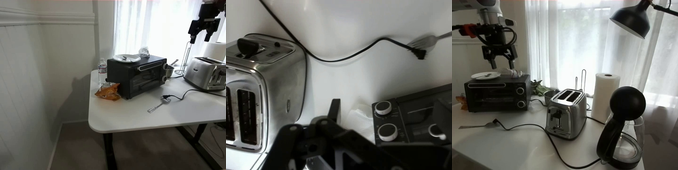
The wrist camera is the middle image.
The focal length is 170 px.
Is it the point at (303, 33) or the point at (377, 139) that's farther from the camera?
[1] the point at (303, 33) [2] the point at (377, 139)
[1]
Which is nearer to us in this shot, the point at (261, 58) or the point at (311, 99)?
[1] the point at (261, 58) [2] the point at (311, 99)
[1]
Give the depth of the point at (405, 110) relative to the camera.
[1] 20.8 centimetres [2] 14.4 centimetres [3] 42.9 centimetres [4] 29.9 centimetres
[3]
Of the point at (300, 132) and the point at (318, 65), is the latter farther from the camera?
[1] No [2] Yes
[2]
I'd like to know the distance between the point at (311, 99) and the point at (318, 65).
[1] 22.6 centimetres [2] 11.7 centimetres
[2]
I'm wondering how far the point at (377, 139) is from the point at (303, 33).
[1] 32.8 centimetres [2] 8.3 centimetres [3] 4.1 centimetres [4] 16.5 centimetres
[1]
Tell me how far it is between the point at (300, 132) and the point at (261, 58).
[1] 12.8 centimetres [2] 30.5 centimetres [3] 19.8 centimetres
[2]
